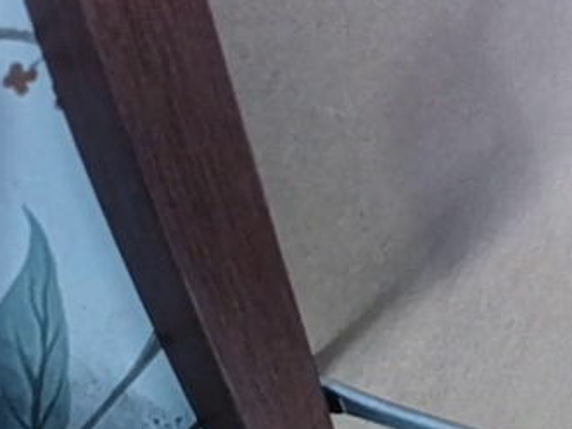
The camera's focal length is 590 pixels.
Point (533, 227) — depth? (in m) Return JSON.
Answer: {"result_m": 0.150}
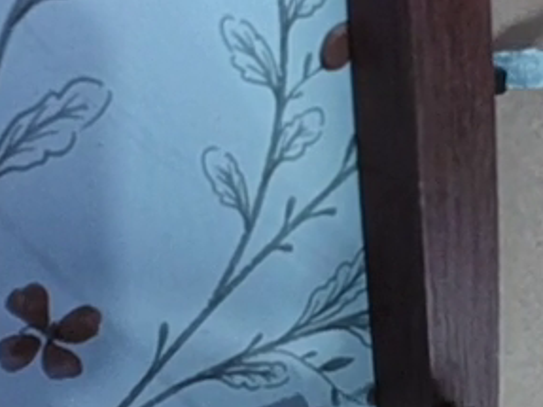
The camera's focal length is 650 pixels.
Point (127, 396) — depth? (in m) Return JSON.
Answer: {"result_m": 0.089}
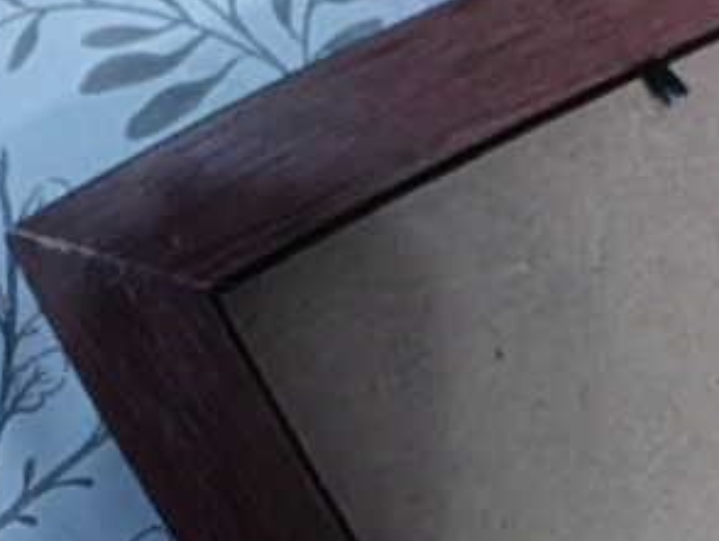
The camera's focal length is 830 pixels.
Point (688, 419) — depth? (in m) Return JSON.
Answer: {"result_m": 0.095}
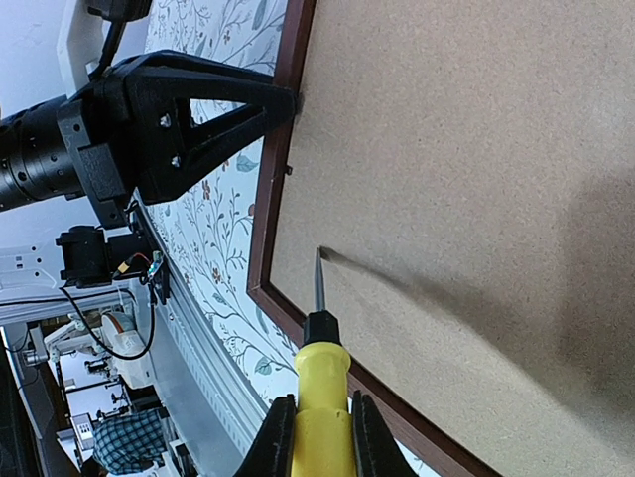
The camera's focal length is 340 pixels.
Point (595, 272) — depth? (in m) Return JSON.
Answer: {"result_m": 0.076}
